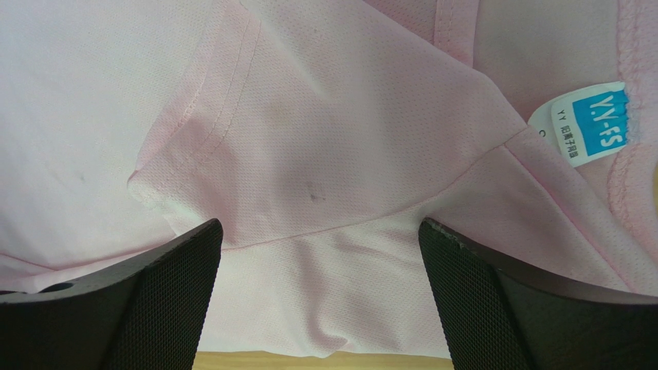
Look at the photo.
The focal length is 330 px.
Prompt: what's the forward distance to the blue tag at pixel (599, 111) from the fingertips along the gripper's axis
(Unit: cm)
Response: 0.7 centimeters.

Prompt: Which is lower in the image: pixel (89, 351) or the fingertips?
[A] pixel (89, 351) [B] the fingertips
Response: A

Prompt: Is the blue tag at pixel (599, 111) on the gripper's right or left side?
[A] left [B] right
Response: B

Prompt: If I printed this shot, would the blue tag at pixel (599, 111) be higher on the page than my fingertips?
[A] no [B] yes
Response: B

